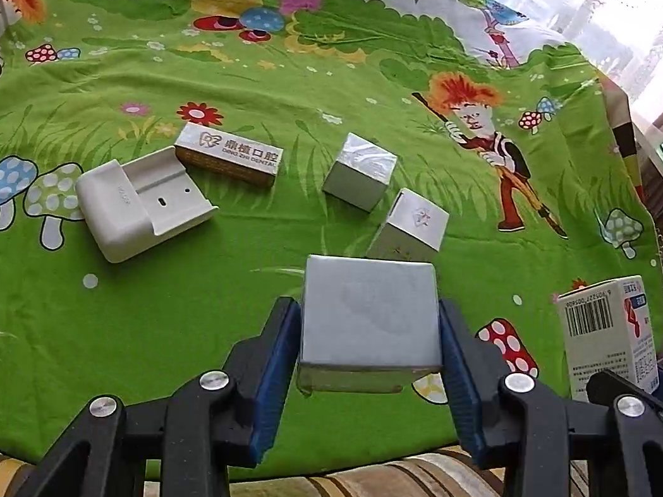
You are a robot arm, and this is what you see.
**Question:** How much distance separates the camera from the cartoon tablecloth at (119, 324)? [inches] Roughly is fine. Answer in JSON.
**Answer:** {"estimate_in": 7}

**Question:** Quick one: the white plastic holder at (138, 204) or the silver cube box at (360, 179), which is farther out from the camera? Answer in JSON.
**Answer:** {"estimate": "silver cube box"}

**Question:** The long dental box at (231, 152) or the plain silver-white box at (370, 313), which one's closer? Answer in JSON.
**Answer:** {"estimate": "plain silver-white box"}

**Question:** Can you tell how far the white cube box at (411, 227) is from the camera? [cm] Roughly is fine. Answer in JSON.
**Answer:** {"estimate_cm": 25}

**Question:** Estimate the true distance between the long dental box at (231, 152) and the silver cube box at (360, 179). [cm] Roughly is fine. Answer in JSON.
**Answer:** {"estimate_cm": 10}

